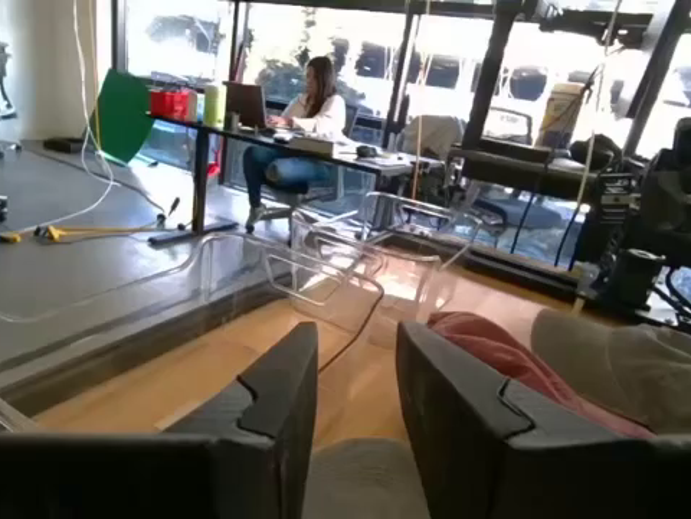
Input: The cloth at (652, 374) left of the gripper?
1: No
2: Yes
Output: 1
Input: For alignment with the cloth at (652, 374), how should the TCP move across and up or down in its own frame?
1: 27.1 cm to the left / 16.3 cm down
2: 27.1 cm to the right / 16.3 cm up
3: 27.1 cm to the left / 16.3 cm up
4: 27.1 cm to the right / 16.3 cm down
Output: 4
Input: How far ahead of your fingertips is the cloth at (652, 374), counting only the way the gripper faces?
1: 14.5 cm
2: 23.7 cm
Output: 2
